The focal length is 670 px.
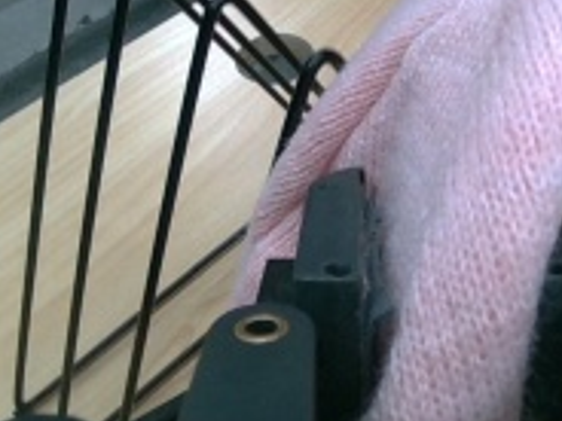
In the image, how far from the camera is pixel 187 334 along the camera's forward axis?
30.1 centimetres

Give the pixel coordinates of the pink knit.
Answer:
(560, 77)

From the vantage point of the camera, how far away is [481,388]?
2.91 inches

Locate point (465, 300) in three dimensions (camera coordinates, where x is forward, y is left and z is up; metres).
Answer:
(0.075, -0.021, -0.010)

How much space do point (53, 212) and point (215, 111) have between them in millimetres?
104

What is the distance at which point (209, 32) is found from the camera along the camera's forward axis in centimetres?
15.7

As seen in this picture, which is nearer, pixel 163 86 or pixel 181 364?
pixel 181 364

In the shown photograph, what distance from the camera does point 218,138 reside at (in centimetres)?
37.5

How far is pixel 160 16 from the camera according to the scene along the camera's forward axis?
1445 mm

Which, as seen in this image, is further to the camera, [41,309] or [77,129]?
[77,129]

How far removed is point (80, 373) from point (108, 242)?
0.069 meters

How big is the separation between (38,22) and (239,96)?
1.207 meters

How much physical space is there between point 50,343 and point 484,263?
0.878 ft

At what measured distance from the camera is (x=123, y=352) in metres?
0.299

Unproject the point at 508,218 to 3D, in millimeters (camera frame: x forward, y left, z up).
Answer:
(75, -27, -1)

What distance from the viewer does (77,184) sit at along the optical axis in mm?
364

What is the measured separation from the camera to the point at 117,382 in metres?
0.290

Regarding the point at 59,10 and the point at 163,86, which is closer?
the point at 59,10
